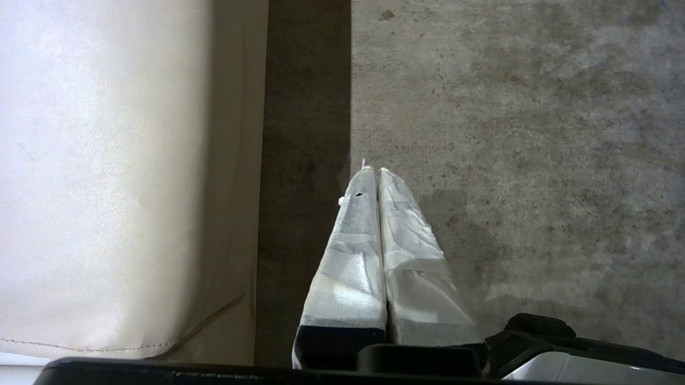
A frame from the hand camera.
Q1. Is the camera more than 13 centimetres away from the spot at pixel x=24, y=291? Return a boolean.
A1. true

Q2. What distance is the spot at pixel x=124, y=75 from the camera at? In centimeters, please.
A2. Its depth is about 18.9 centimetres.

Q3. How far into the scene is the spot at pixel x=358, y=137, counting from the camera? In centimeters, please.
A3. It's about 63.1 centimetres away.

Q4. Which is the closer of the two, the spot at pixel x=37, y=63 or the spot at pixel x=460, y=33?
A4. The spot at pixel x=37, y=63, it seems.

Q5. Need depth of the spot at pixel x=483, y=104 from the camera. In centimeters, please.
A5. 64.5 centimetres from the camera.

Q6. distance camera the spot at pixel x=518, y=83
In centimeters, please.
A6. Maybe 65.1 centimetres.

Q7. how far is it the spot at pixel x=483, y=104 to the spot at pixel x=518, y=83
In centimeters, please.
A7. They're about 8.1 centimetres apart.

